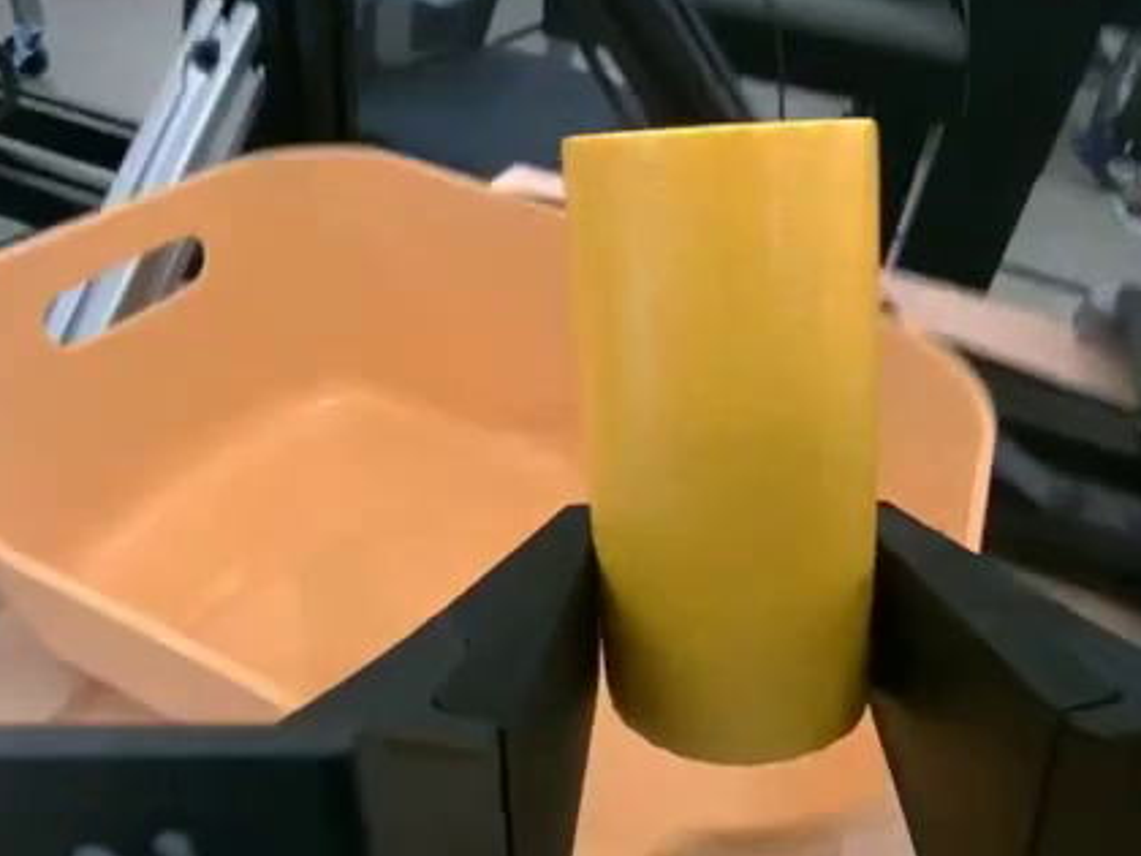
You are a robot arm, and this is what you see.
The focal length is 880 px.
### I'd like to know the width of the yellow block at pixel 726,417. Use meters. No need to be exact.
0.03

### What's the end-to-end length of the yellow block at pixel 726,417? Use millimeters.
61

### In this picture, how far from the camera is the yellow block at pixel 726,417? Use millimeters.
80

